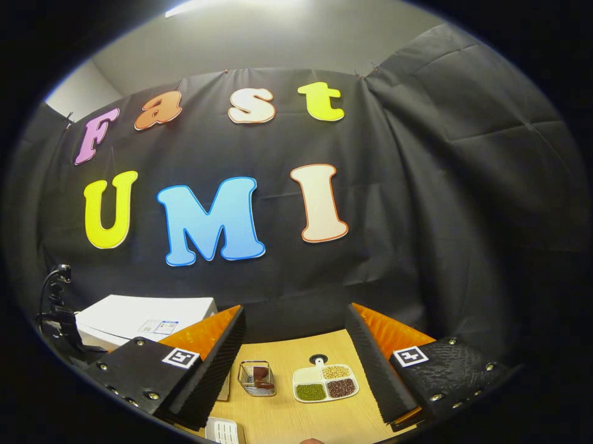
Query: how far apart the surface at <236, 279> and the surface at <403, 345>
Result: 0.627m.
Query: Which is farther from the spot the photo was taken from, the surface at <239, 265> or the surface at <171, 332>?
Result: The surface at <239, 265>.
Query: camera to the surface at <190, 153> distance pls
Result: 0.603m.
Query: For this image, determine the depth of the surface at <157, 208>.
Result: 0.565m.
